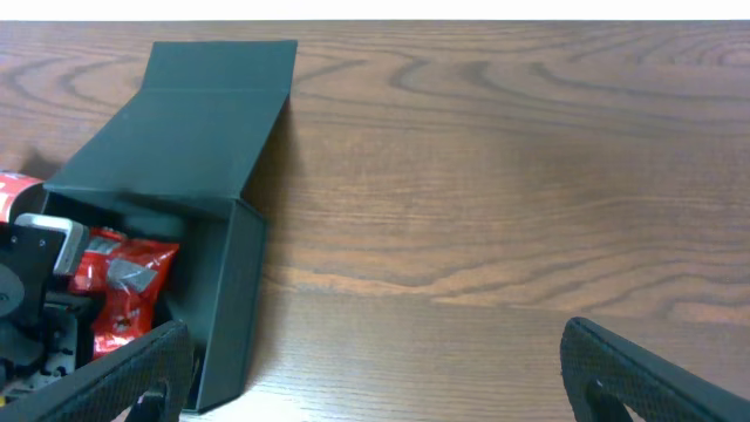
1. Left or right of the claw is the box at (152, 181)?
Looks like left.
2. How much more forward travel do the fingers need to be level with the box at (152, 181), in cm? No need to be exact.
Roughly 27 centimeters ahead of the tips.
